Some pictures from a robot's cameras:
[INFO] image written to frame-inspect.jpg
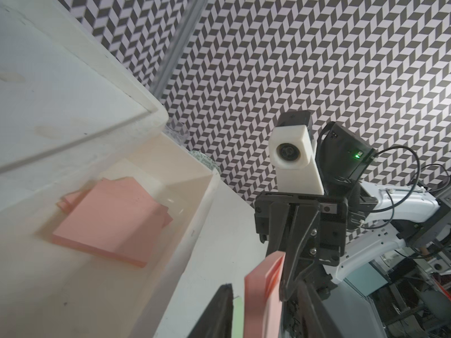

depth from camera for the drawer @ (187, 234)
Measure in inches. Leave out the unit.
8
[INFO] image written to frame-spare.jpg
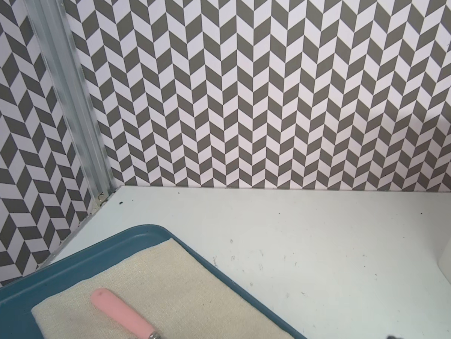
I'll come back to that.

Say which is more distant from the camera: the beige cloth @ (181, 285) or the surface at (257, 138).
surface at (257, 138)
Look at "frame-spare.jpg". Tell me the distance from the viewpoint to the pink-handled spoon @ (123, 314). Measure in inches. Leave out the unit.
9
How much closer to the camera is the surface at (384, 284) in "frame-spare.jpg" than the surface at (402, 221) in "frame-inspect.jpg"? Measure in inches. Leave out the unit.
4
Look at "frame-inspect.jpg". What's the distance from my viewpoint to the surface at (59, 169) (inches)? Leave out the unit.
6
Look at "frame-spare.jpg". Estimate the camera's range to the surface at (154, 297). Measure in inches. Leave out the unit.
10
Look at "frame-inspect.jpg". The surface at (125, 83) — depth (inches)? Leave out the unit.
11
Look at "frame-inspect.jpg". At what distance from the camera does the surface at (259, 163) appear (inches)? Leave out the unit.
30
